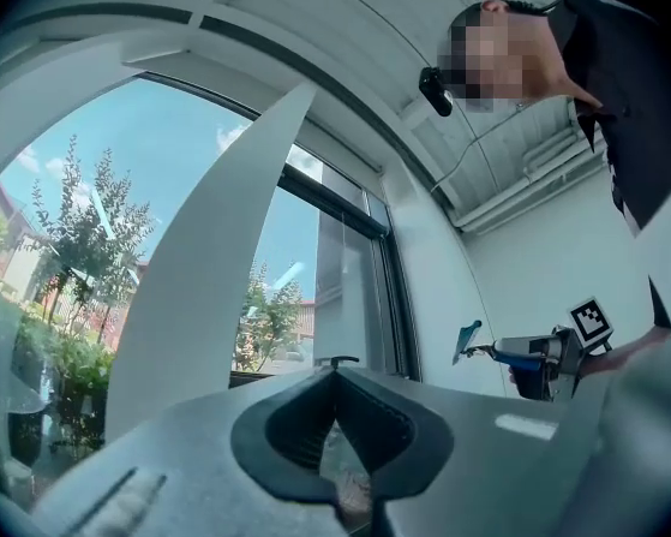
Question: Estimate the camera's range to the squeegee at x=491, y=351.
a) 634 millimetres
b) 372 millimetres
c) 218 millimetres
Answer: c

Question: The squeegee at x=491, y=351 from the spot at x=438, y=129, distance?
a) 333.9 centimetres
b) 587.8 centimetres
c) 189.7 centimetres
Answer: c

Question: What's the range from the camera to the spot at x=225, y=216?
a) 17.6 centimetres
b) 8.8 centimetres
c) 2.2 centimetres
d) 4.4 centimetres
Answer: a

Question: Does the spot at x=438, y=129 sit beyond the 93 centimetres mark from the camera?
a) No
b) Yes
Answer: b

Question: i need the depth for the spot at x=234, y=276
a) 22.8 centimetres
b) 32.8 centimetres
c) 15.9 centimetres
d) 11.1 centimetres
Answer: c

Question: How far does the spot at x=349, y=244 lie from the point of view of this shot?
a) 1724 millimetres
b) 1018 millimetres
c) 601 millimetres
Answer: b

